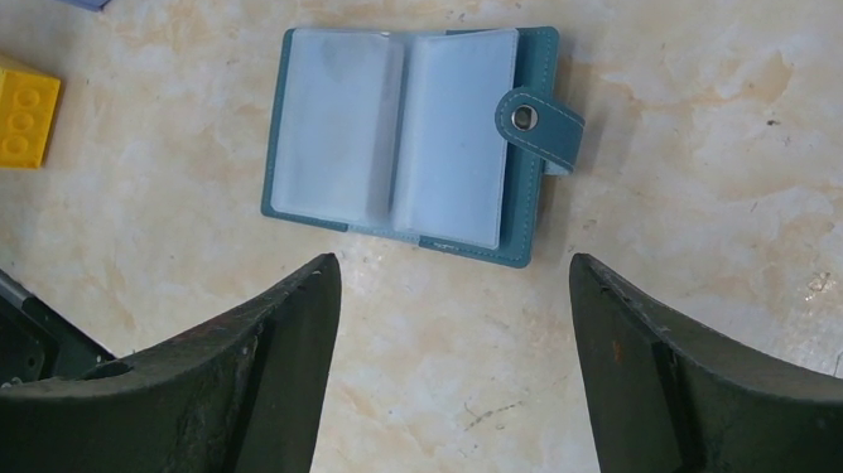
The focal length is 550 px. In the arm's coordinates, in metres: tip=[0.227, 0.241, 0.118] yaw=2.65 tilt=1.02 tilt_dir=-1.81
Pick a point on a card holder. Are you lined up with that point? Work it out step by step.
Card holder: pixel (423, 129)
Spot straight below the gripper: (544, 257)
Gap right in the picture ~ -0.053 m
Gap up in the picture ~ 0.059 m
Picture right, in the arm's axes = (cos(yaw), sin(yaw)) = (cos(2.65), sin(2.65)) = (-0.882, 0.472)
Picture up, in the arm's axes = (-sin(yaw), cos(yaw)) = (-0.472, -0.882)
Move = gap right * picture right + gap up * picture up = -0.053 * (-0.882, 0.472) + 0.059 * (-0.472, -0.882) = (0.019, -0.077) m
Goal = tip + move = (0.227, 0.241) + (0.019, -0.077) = (0.246, 0.164) m
Distance to move = sqrt(0.019**2 + (-0.077)**2) = 0.079 m
Lined up (within 0.02 m)? 0.079 >= 0.02, so no
